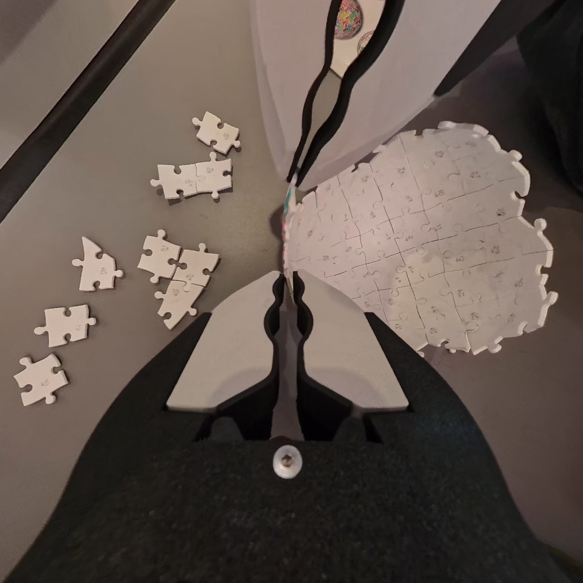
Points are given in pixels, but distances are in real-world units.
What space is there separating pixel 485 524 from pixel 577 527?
0.318 meters

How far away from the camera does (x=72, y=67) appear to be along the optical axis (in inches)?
7.80

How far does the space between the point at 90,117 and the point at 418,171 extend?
0.253m

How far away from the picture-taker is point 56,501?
0.175 meters

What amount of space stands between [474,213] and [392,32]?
0.374 feet

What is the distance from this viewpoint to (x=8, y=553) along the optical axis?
0.170m

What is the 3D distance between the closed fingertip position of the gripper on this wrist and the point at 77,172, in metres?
0.193

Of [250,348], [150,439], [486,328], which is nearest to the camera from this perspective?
[150,439]

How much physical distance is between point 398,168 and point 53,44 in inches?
11.43

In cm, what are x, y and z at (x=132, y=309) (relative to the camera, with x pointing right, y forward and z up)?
(-12.3, 19.0, -1.4)

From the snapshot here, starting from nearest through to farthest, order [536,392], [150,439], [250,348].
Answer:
[150,439] → [250,348] → [536,392]

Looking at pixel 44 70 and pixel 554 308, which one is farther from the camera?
pixel 554 308

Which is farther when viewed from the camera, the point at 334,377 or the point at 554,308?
the point at 554,308

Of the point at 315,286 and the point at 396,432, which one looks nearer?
the point at 396,432

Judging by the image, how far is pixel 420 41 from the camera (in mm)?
67

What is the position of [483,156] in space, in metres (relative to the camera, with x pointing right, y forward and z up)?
(0.095, 0.121, 0.067)

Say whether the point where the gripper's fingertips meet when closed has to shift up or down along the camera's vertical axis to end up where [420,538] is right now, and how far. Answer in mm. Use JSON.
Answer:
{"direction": "down", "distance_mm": 50}

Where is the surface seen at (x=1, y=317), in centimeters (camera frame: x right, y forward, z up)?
(-21.4, 18.0, -1.9)

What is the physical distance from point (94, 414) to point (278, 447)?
202 millimetres

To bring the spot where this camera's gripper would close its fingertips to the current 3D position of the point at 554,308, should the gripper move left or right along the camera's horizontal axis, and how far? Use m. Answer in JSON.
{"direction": "right", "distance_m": 0.243}

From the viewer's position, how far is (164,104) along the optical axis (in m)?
0.204

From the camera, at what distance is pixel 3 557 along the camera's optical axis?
0.555 feet

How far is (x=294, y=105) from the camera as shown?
84 millimetres

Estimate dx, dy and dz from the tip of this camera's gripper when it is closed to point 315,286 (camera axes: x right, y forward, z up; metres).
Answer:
(0.012, -0.033, -0.008)

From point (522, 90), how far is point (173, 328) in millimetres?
391

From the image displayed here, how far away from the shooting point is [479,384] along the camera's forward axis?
21.2cm

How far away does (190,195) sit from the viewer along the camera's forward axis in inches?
7.85
